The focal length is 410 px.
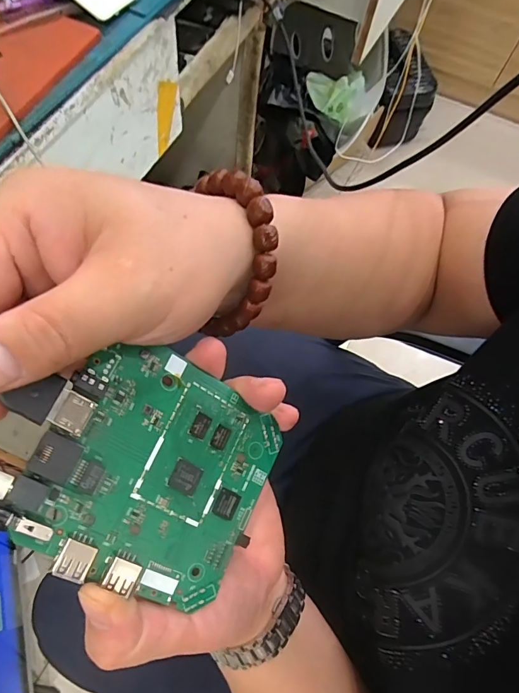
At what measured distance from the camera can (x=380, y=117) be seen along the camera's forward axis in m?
1.576

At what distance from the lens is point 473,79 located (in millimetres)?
1838

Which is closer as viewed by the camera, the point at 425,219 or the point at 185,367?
the point at 185,367

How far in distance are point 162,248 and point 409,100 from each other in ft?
5.672

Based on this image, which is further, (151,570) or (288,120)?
(288,120)

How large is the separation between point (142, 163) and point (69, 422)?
0.651 metres

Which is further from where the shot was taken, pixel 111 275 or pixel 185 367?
pixel 185 367

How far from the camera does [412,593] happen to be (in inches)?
9.03

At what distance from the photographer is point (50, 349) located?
5.10 inches

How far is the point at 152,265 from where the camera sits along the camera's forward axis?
0.146 meters

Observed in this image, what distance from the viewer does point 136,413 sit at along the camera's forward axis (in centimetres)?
16.6

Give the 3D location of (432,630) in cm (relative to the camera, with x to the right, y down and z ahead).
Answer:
(9.8, 16.2, 21.4)

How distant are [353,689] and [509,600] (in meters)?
0.116

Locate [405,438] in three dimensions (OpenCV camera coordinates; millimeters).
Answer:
(97, 65, 278)

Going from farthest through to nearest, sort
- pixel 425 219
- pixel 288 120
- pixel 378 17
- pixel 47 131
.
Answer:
pixel 288 120 > pixel 378 17 > pixel 47 131 > pixel 425 219

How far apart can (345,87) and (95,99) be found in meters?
1.089

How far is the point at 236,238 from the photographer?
0.606 feet

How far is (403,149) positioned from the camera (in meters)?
1.722

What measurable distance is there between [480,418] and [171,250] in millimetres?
204

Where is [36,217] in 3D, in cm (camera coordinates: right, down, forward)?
(-7.6, -4.1, 14.0)

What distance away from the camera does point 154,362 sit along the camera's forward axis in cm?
17.4

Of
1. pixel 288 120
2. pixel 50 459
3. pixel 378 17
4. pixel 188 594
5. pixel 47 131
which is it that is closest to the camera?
pixel 50 459

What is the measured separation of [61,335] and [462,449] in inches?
9.20
